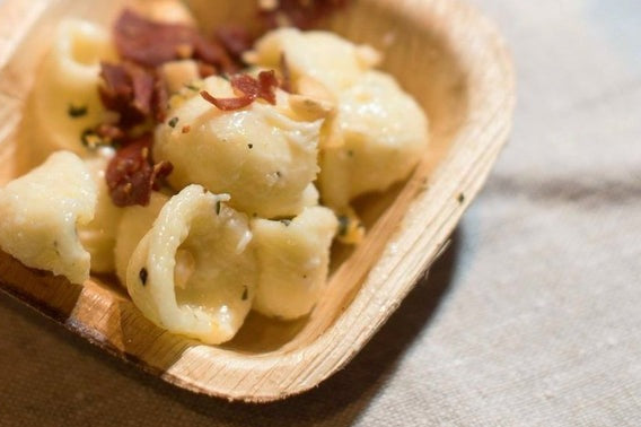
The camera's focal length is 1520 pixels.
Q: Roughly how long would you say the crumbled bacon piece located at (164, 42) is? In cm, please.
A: 2 centimeters
